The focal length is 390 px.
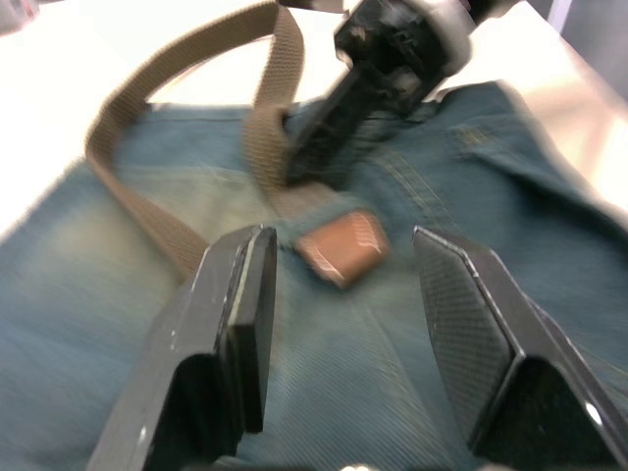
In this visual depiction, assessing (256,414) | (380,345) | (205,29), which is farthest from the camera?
(205,29)

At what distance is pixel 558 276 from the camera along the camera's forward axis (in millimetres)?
152

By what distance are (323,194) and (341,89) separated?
0.173ft

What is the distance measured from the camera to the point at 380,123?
21.4 cm

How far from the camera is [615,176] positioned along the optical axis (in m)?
0.186

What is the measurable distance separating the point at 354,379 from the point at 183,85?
26.6 cm

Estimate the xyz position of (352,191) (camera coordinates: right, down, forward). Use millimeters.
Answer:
(22, -22, 200)

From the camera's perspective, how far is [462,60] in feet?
0.594

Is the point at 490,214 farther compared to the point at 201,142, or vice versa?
the point at 201,142

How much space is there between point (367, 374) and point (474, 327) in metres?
0.079

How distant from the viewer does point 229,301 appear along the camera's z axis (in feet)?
0.204

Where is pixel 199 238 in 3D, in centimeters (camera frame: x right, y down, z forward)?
(-5.6, 0.2, 19.5)

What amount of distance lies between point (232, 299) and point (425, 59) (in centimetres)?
16.5

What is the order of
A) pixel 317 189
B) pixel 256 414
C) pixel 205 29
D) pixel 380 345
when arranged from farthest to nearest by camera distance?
pixel 205 29 → pixel 317 189 → pixel 380 345 → pixel 256 414

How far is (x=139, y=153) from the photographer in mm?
259

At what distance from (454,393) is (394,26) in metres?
0.159

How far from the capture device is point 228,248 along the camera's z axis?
2.92 inches

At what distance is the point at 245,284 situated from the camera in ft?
0.216

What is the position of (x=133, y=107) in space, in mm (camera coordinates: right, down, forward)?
(-131, -94, 286)

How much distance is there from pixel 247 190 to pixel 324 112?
0.059 metres

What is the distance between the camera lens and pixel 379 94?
195mm

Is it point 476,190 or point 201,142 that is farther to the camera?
point 201,142
